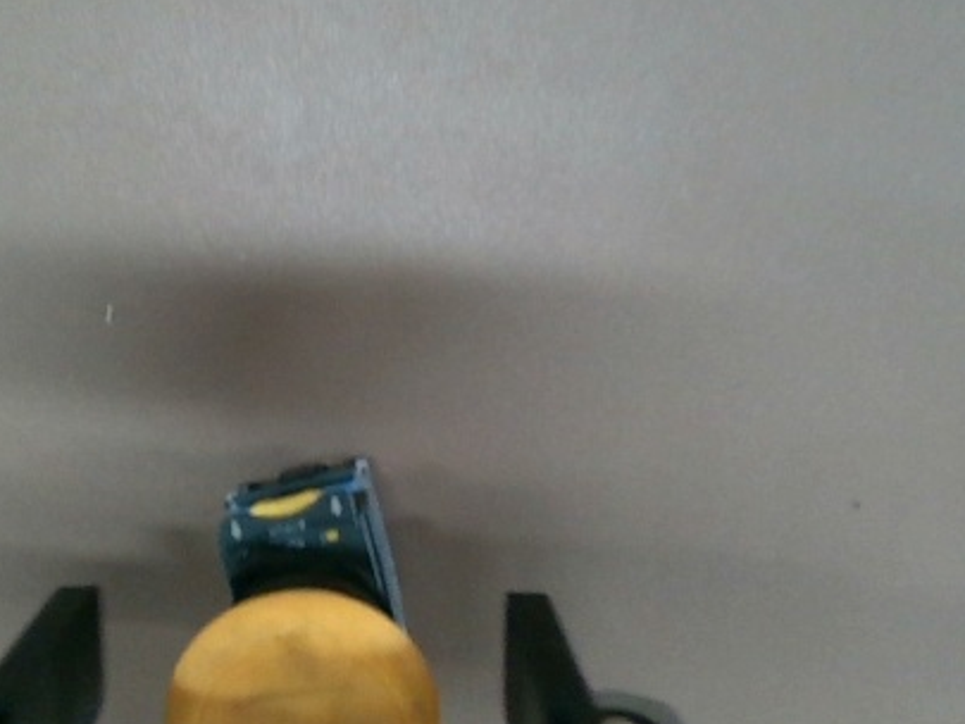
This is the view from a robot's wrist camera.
Would you say the yellow button is less than 2.8 in from the gripper's fingertips?
[A] No
[B] Yes
-> B
